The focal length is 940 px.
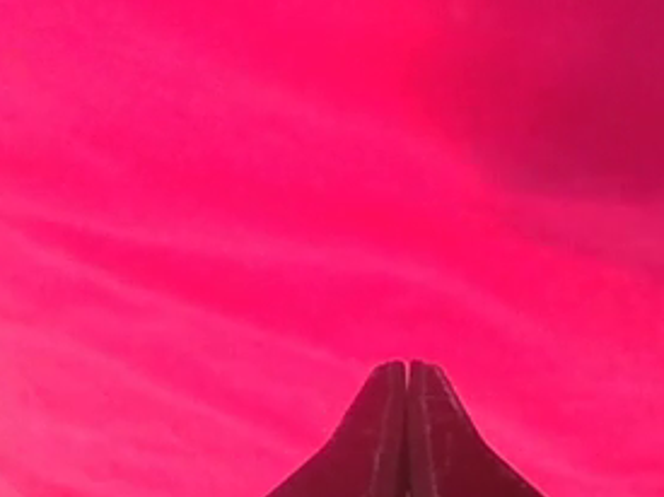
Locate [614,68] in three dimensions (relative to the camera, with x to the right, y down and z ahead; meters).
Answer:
(0.039, -0.025, 0.129)

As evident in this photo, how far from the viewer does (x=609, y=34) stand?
0.13 metres

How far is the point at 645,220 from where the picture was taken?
0.476 feet

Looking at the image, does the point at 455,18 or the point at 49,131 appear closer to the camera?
the point at 455,18

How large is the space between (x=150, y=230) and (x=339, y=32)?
99mm

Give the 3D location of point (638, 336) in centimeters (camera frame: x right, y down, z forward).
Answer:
(5.5, 1.6, 16.4)

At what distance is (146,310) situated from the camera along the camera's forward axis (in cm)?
26.9

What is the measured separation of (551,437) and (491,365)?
2.3cm

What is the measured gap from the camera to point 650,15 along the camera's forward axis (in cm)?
12.1

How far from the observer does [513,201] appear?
0.520ft

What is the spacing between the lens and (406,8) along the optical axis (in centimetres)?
14.3

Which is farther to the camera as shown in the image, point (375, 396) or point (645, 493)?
point (645, 493)

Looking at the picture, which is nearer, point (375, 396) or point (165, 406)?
point (375, 396)

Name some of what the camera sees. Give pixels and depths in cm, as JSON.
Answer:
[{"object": "cloth", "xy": [476, 44], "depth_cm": 14.0}]

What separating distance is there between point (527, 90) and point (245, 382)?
14.9cm

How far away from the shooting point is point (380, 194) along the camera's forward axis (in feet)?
0.58

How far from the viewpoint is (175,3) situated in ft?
0.56

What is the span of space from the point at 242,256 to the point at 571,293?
0.273 ft
